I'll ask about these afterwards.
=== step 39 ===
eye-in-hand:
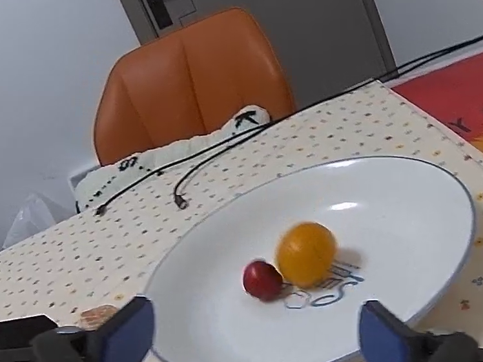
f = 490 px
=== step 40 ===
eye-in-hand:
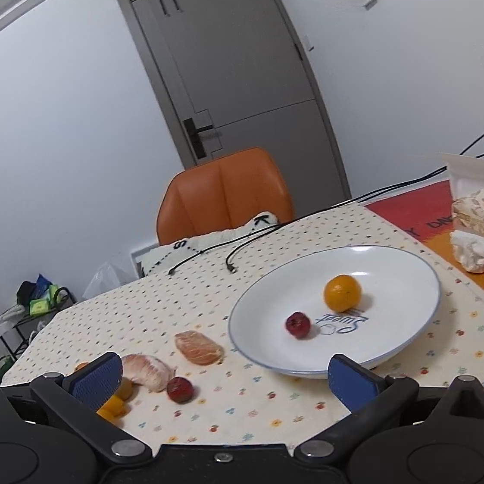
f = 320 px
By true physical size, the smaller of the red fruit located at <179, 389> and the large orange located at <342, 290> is the red fruit.
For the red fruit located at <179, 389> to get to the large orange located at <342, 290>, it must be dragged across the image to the right.
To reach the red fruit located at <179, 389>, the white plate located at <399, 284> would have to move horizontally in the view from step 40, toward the left.
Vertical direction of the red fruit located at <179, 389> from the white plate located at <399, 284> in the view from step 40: down
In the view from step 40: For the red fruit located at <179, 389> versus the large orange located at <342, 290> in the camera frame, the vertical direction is down.
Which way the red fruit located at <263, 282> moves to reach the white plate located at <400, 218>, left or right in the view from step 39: right.
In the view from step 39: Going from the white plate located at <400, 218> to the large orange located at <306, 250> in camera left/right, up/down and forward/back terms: 6.3 centimetres left, 1.7 centimetres down and 2.3 centimetres back.
